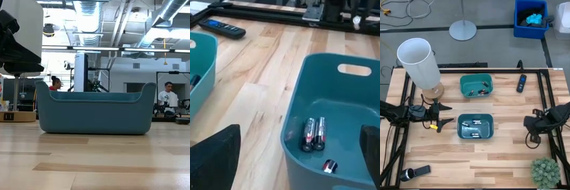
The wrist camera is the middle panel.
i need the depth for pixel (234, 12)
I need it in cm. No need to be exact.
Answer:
roughly 67 centimetres
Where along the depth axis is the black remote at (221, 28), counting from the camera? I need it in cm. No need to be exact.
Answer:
roughly 55 centimetres
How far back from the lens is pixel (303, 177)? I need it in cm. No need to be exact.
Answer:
roughly 18 centimetres
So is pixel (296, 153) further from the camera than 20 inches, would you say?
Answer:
no
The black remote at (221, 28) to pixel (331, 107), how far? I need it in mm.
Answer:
roughly 360 millimetres
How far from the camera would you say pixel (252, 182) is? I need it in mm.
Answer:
roughly 235 millimetres
